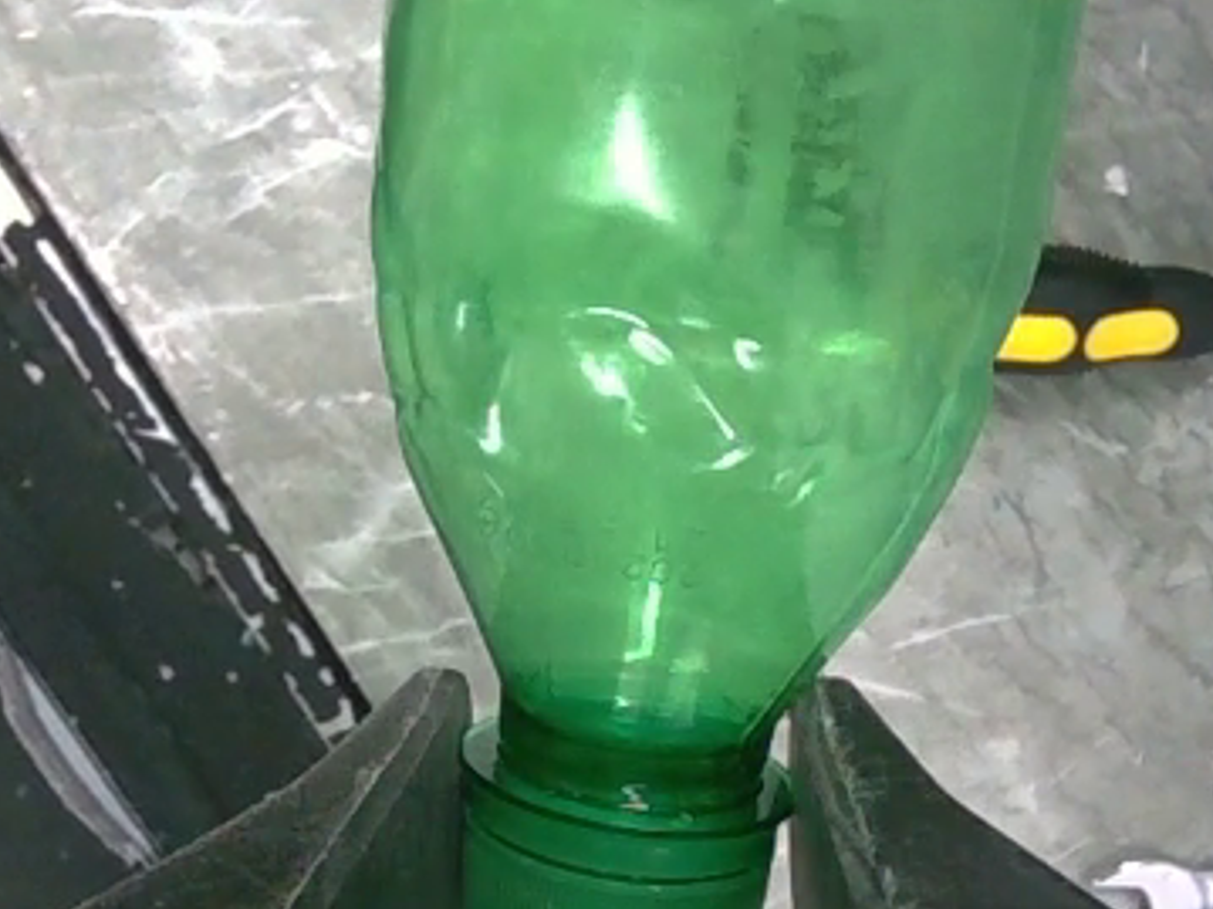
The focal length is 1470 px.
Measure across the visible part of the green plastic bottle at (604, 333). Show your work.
True size: about 5.1 cm
Opposite edges: (380, 315), (986, 365)
Apparent size = sqrt((986 - 380)^2 + (365 - 315)^2) = 608 px
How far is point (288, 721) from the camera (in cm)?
36.2
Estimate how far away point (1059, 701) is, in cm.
37.6
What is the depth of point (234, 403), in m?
0.351
